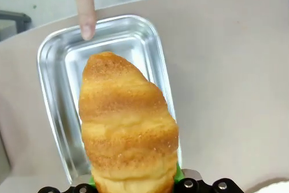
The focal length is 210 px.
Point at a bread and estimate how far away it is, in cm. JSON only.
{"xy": [127, 136], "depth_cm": 10.4}
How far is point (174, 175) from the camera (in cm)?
11.6
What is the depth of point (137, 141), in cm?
10.4
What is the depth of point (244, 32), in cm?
23.6
